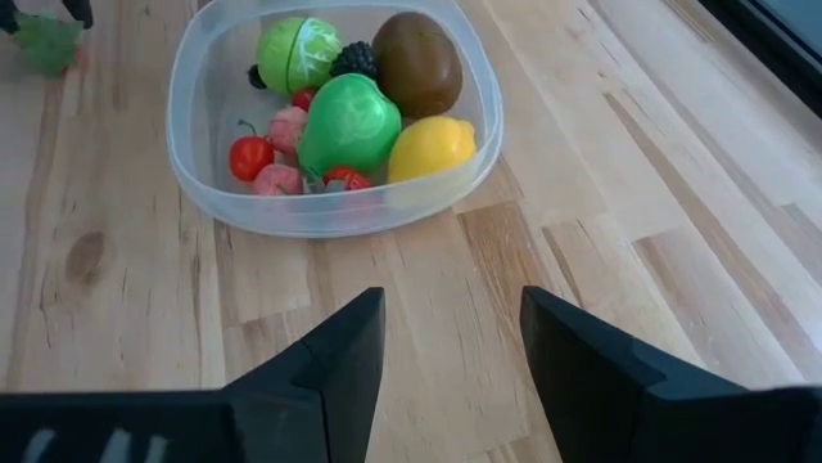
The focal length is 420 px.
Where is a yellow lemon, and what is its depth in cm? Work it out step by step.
Position in the image: (434, 145)
Opposite edges: (391, 155), (474, 134)
Size in the image = √((474 - 391)² + (155 - 134)²) = 86 px
Real size ≈ 4.4 cm
Depth = focal length × real size / size in the image = 420 × 4.4 / 86 = 21.5 cm
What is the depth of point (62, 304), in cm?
20.3
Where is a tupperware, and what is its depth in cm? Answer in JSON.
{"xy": [212, 95], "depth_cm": 27.1}
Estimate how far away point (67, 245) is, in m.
0.22
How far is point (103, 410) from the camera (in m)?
0.04
